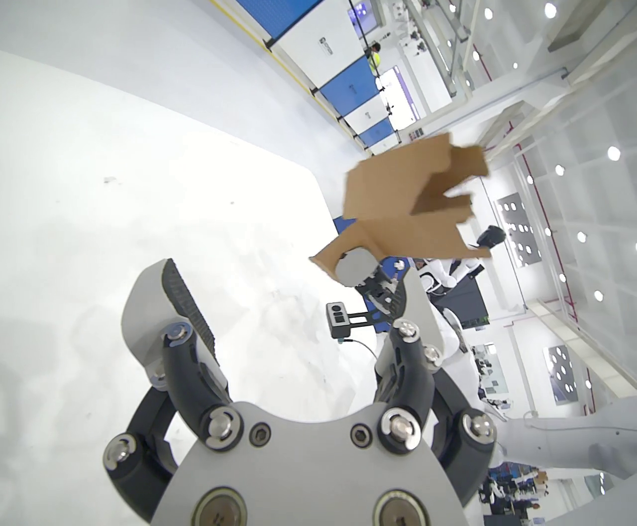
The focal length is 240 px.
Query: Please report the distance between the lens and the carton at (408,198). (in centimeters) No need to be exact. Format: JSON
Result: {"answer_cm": 25}
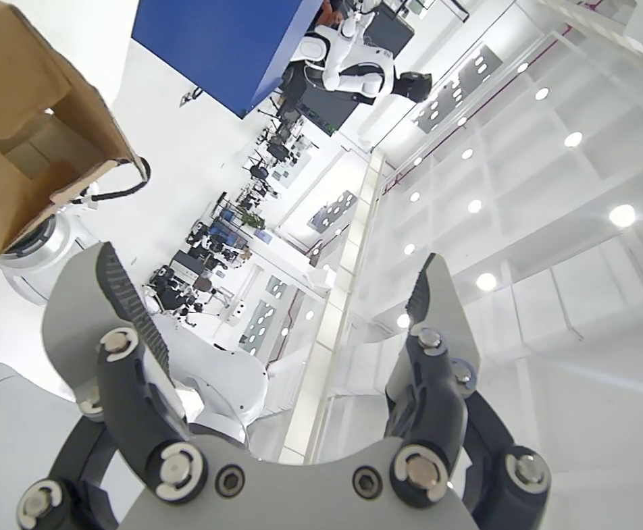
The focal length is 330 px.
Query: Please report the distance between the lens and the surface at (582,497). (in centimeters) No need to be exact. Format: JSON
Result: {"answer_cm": 405}
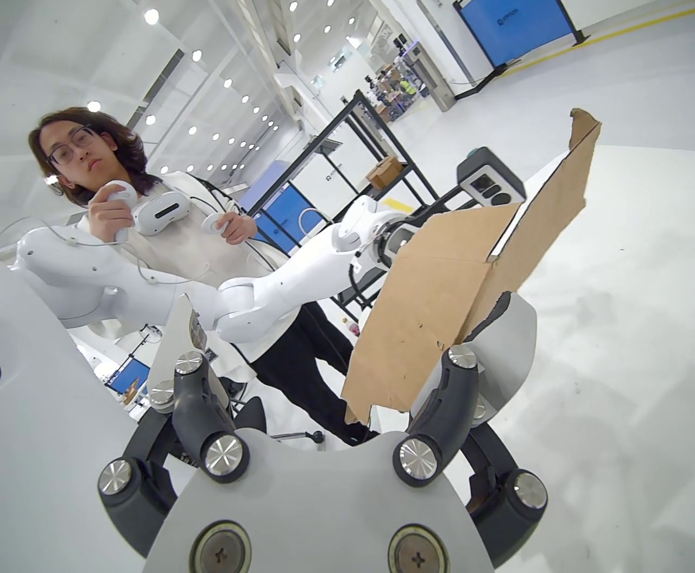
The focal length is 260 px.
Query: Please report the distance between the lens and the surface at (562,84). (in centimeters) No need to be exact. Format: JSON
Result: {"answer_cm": 200}
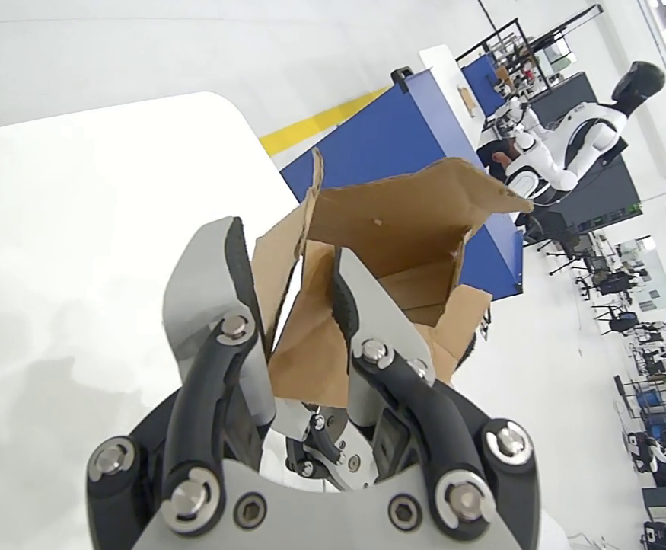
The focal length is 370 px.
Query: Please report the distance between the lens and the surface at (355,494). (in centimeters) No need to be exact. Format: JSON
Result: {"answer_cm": 6}
